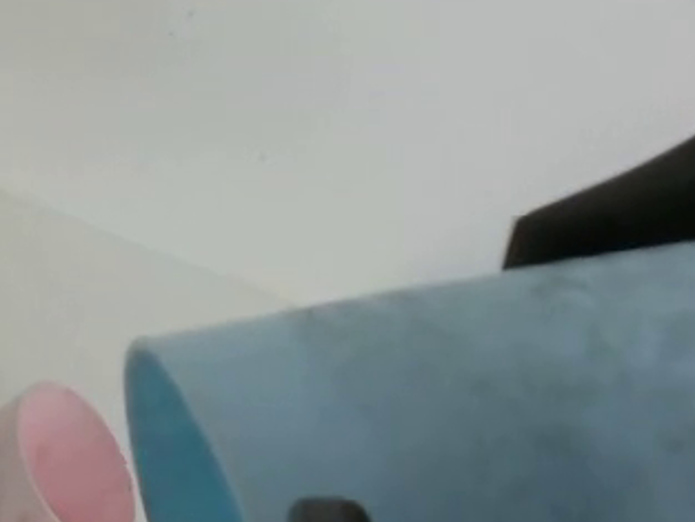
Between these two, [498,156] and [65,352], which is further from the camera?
[498,156]

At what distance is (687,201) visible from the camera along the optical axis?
223 millimetres

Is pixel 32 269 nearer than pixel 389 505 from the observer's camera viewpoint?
No

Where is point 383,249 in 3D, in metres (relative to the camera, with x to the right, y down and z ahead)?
(0.026, -0.008, 0.988)

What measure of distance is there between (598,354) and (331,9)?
58.5cm

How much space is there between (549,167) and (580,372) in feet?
2.66

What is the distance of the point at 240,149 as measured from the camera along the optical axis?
2.697 feet

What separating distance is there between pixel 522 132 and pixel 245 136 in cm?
20.6

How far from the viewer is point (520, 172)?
0.95 metres

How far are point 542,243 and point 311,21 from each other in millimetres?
540

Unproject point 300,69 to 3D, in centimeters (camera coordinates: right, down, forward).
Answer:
(-2.7, -11.0, 77.0)

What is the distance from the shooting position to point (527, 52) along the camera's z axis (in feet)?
2.74

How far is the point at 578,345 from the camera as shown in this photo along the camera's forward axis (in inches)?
6.62

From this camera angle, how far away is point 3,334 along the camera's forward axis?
0.76 meters

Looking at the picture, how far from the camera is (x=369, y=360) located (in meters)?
0.16

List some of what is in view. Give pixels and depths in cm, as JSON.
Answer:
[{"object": "cup", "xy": [562, 472], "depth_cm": 15.5}]

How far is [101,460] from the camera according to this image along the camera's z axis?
0.60 metres

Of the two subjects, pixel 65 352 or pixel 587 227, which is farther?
pixel 65 352
